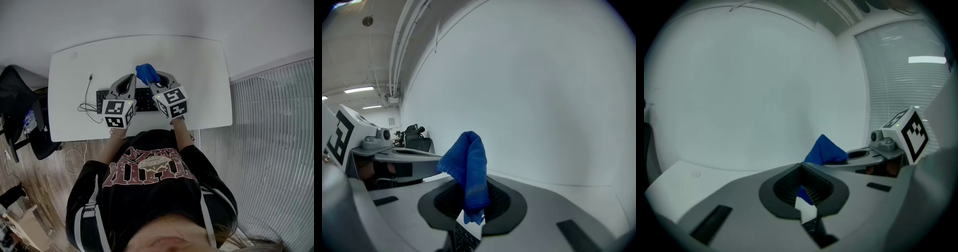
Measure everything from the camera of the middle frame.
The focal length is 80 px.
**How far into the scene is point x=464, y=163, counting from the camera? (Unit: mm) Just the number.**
92

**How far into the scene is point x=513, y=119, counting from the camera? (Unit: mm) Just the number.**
385

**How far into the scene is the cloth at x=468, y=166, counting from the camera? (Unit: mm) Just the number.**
90

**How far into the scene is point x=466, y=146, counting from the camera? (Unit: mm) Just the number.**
105

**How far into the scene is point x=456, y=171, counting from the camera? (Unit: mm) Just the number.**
81

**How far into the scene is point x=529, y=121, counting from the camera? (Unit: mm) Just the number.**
340

